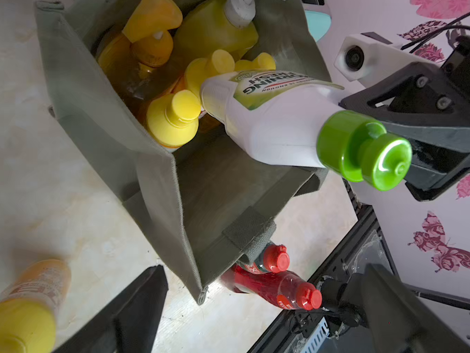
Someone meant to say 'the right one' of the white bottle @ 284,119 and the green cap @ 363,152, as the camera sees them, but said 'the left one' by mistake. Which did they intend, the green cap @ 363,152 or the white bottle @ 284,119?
The green cap

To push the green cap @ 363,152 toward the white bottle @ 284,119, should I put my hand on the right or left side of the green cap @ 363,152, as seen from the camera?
Right

